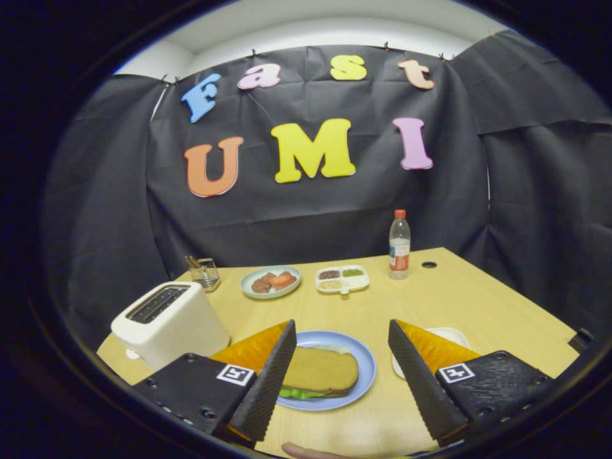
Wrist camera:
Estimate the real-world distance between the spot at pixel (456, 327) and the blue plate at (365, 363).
roughly 0.227 m
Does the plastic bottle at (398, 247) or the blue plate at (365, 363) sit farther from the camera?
the plastic bottle
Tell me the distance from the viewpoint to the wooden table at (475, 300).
roughly 0.360 m
